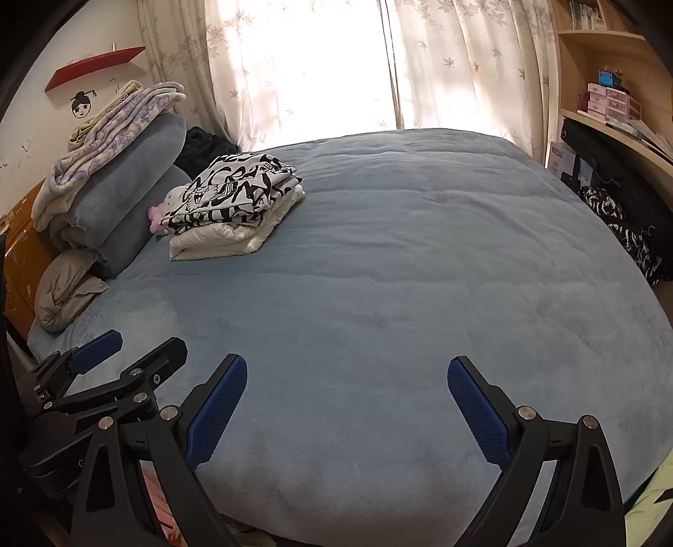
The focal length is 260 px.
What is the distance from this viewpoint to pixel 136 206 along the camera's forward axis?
54.3cm
